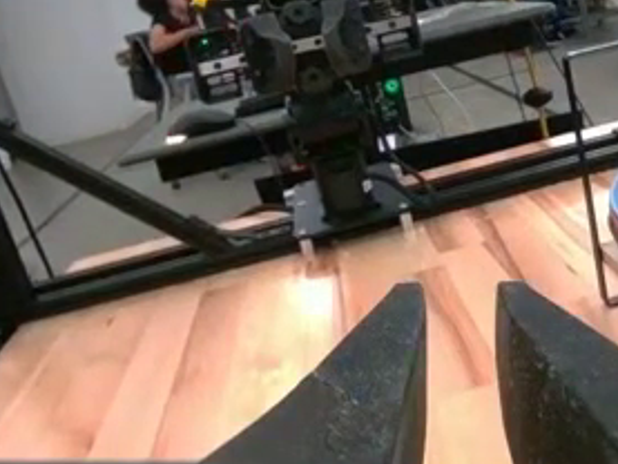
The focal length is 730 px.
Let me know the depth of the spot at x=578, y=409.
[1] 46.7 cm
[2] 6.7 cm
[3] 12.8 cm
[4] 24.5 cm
[2]
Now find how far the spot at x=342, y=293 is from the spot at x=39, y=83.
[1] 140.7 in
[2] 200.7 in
[2]
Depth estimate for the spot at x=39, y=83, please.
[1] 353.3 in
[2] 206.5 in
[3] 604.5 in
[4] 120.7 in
[2]
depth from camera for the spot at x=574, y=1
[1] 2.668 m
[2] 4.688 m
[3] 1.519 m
[2]
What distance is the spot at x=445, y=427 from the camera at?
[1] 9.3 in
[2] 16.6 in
[2]
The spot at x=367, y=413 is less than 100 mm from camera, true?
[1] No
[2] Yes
[2]
